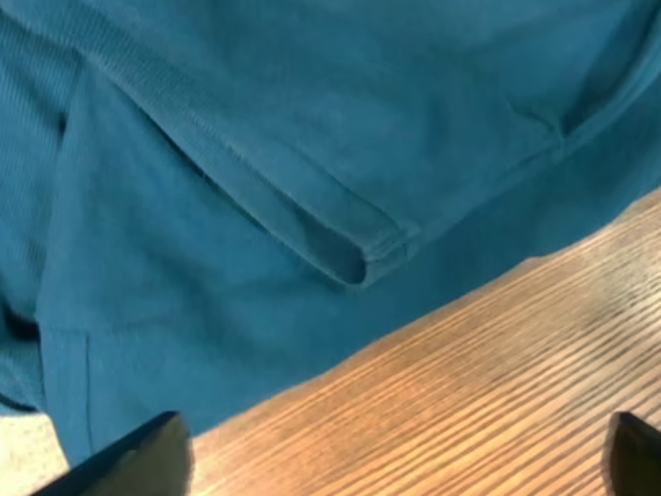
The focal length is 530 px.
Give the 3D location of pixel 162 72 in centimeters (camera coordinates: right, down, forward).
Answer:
(-5.9, -6.3, 19.9)

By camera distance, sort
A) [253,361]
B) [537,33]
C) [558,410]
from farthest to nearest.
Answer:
[558,410] > [537,33] > [253,361]

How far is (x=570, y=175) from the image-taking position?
0.784 feet

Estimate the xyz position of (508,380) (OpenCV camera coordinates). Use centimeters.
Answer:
(9.0, 6.8, 25.9)

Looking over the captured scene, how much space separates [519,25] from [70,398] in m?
0.243

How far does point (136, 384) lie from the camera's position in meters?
0.202

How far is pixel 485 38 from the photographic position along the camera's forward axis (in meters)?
0.235

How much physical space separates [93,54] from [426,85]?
12.5cm

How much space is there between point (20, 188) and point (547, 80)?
22.1cm

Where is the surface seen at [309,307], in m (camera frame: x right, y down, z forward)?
(-0.008, 0.025, 0.221)

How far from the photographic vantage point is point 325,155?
0.693 ft

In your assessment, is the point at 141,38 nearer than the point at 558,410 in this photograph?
Yes

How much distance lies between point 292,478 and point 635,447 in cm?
19.2

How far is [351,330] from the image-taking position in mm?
227

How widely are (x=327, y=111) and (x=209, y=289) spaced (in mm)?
83

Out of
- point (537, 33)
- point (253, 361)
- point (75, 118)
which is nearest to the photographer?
point (75, 118)

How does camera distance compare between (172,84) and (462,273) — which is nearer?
(172,84)

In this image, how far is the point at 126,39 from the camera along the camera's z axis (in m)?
0.193

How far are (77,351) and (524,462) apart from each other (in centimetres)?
21.4

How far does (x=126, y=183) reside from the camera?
0.651 feet

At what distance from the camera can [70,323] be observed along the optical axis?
197 mm

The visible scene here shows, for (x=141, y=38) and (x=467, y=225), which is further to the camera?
(x=467, y=225)

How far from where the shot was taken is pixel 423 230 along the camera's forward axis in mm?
223
